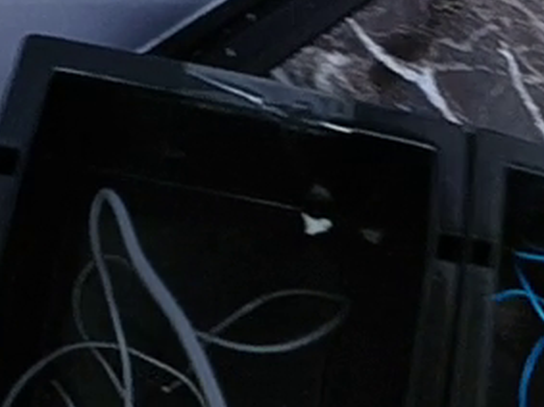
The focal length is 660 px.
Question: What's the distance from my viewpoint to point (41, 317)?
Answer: 20.2 cm

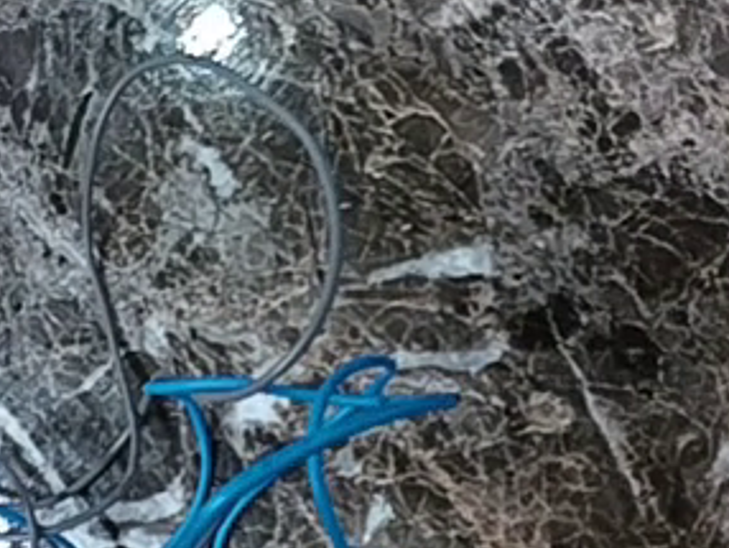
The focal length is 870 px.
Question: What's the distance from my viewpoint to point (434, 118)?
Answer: 16.1 cm

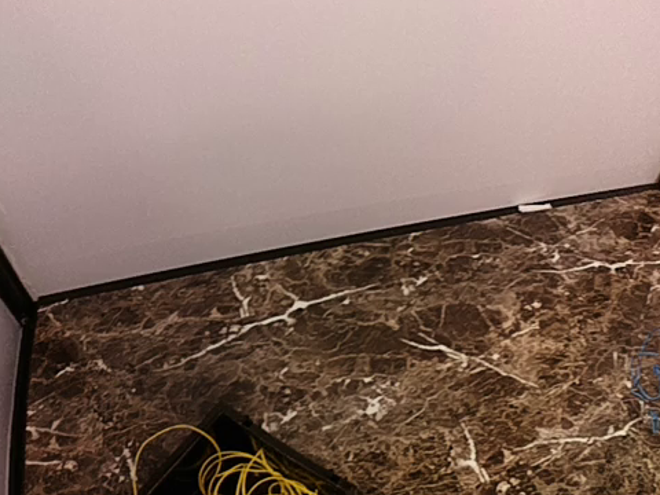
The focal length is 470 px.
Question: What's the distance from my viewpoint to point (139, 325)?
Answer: 54.9 cm

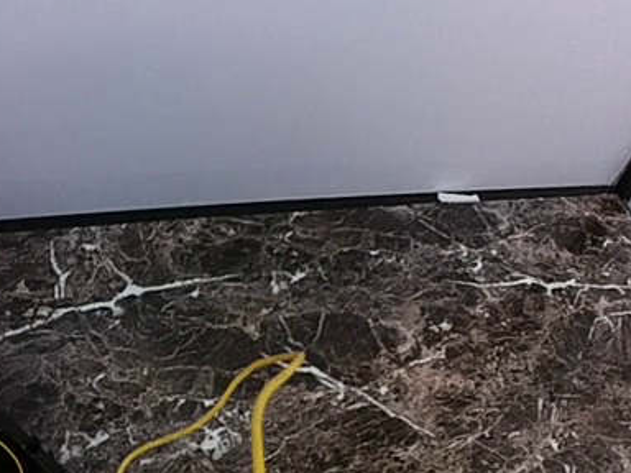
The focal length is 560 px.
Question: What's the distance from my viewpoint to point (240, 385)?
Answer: 46.1 cm

